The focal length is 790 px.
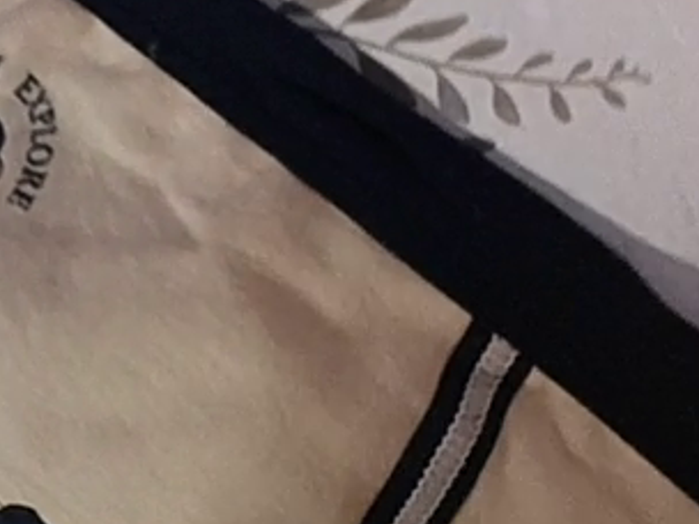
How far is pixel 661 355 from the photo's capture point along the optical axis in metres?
0.08

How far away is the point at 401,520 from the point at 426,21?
0.195 feet

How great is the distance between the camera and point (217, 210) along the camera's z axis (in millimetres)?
101

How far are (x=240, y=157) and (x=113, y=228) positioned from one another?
23 millimetres

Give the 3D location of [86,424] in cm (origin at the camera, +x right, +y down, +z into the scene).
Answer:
(-4.1, 2.6, 11.6)

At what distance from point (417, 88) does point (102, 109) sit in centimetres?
4.7

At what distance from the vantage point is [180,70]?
0.10 metres

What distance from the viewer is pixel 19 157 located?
4.55 inches

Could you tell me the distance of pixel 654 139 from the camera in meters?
0.08

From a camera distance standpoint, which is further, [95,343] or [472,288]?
[95,343]

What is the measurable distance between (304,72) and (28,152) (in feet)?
0.16

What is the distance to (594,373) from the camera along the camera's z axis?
0.270 ft

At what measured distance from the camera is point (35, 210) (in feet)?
0.38

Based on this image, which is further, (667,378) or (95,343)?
(95,343)

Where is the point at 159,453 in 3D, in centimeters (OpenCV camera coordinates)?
(-2.7, 2.8, 11.0)

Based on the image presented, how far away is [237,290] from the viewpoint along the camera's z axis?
10.0 cm

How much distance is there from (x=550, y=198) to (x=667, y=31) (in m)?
0.02

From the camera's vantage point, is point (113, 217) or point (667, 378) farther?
point (113, 217)

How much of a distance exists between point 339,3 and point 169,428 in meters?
0.06

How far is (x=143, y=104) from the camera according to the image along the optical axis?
105 millimetres

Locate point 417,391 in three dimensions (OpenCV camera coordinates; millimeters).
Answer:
(8, 15, 91)
